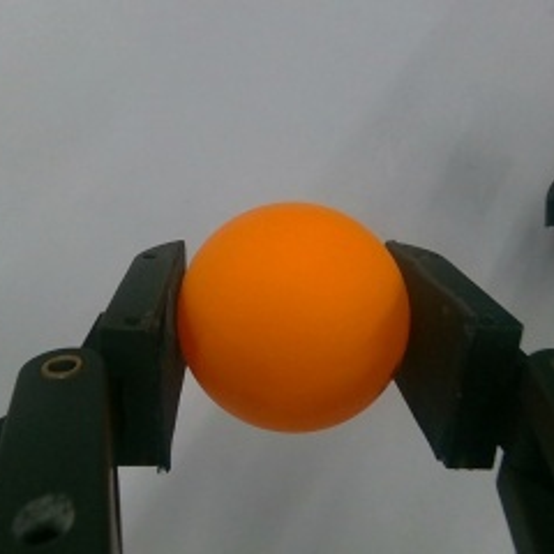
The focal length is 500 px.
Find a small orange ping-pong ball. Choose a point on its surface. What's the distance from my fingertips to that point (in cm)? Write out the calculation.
Where the fingertips would meet: at (277, 286), depth ≈ 11.2 cm
Small orange ping-pong ball: at (292, 294), depth ≈ 8.1 cm
Forward = object depth − fingertip depth = 8.1 − 11.2 = -3.1 cm
Right of the fingertips ≈ 0.0 cm
Down from the fingertips ≈ 0.1 cm
Total distance = √(forward² + right² + down²) = √((-3.1)² + 0.0² + 0.1²) = 3.1 cm
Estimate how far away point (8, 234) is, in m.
0.183
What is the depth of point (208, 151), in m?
0.214
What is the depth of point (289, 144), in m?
0.224
